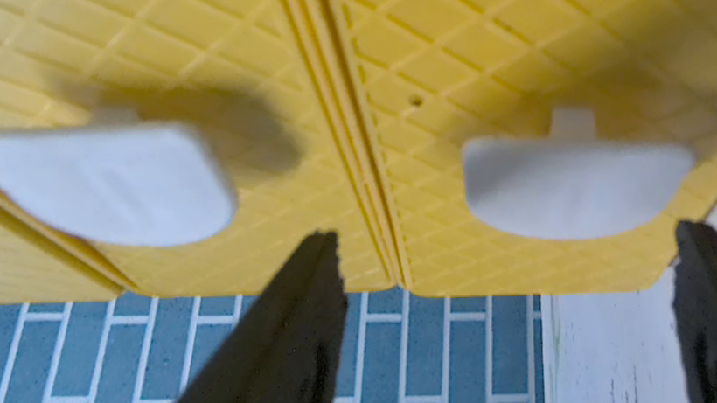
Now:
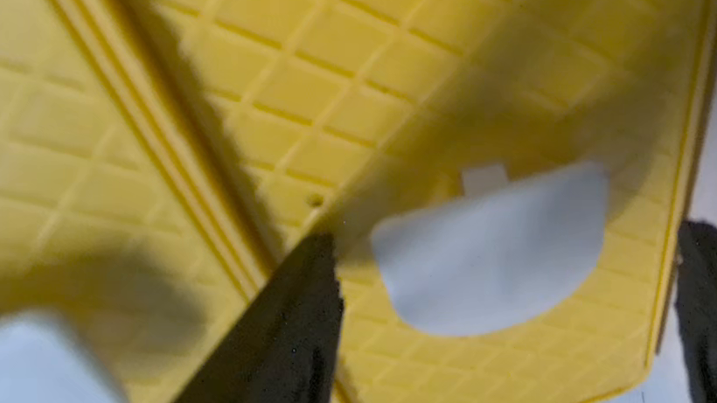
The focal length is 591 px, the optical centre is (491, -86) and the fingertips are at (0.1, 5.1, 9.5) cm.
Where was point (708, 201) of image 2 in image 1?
out of view
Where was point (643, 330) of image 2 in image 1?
[665, 257]
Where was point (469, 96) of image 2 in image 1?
[584, 50]
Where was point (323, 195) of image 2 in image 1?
[423, 97]
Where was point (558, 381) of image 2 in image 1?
[576, 274]
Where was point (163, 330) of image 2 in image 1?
[266, 154]
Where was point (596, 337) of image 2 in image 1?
[621, 252]
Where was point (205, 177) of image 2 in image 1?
[332, 58]
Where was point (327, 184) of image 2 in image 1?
[430, 90]
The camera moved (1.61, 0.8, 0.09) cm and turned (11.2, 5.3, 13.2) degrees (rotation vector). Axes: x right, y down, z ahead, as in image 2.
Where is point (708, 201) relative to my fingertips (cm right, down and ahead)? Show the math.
In image 1: out of view, so can't triangulate
Depth by eye: about 10.6 cm
Right of the camera: about 3.9 cm
Down from the camera: about 4.8 cm
From the fingertips = (right, down, depth) - fingertips = (3.9, 4.8, 10.6) - (0.1, 5.1, 9.5) = (3.8, -0.3, 1.1) cm
Between the fingers? maybe
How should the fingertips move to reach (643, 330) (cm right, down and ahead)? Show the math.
In image 1: (665, 257)
Lens distortion: small, but non-square pixels can throw off triangulation
Depth by eye: about 13.0 cm
Right of the camera: about 3.3 cm
Down from the camera: about 8.6 cm
From the fingertips = (right, down, depth) - fingertips = (3.3, 8.6, 13.0) - (0.1, 5.1, 9.5) = (3.2, 3.5, 3.5) cm
Between the fingers? no
